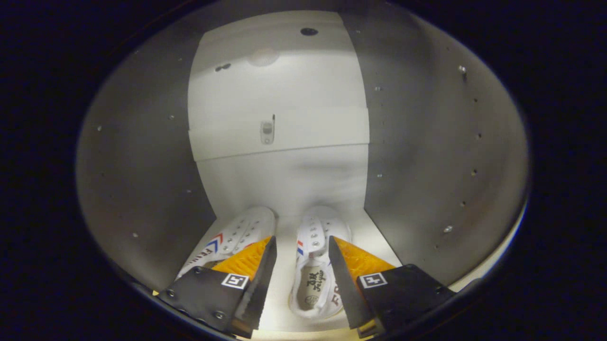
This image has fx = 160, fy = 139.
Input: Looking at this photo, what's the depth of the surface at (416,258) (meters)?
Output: Approximately 0.128 m.
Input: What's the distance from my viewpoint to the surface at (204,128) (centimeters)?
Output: Roughly 24.0 cm from the viewpoint.
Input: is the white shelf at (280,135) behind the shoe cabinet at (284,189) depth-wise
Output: Nope
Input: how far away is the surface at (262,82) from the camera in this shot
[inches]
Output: Approximately 8.6 in.
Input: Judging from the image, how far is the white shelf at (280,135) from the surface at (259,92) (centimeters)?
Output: It comes to 10.0 cm.
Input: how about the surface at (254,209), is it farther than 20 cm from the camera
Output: Yep
